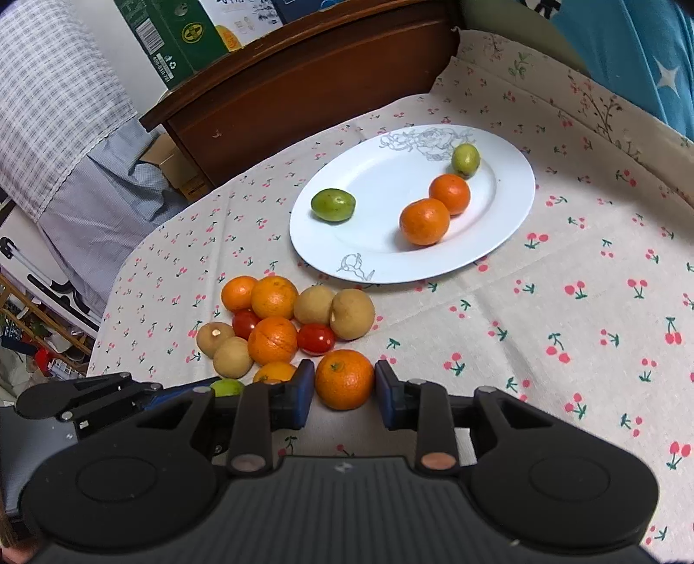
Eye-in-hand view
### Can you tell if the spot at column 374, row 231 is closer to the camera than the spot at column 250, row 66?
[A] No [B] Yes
[B] Yes

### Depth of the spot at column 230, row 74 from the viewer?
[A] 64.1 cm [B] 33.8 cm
[B] 33.8 cm

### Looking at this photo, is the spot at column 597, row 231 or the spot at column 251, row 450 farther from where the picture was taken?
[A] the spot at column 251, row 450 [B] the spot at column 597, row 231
[B] the spot at column 597, row 231

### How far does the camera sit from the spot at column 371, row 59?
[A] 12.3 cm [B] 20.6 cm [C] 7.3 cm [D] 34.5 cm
[D] 34.5 cm

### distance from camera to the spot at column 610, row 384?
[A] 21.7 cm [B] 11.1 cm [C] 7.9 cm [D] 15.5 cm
[B] 11.1 cm

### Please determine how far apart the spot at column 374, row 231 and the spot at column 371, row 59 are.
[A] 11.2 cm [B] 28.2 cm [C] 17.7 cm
[B] 28.2 cm

